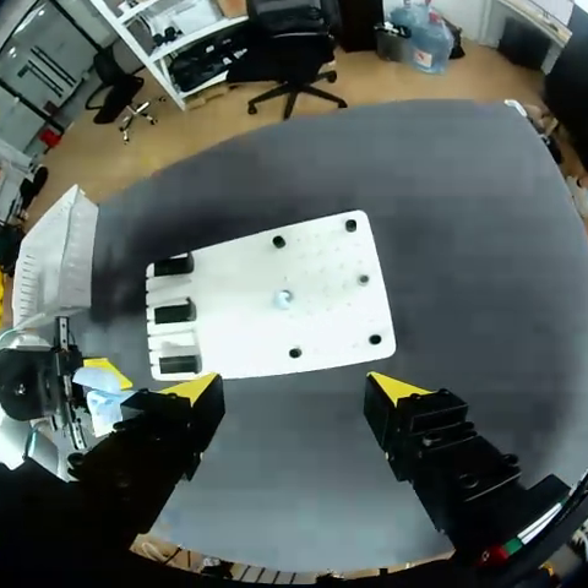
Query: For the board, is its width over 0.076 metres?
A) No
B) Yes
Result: B)
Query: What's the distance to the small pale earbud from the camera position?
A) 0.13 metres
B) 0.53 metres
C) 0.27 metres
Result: C)
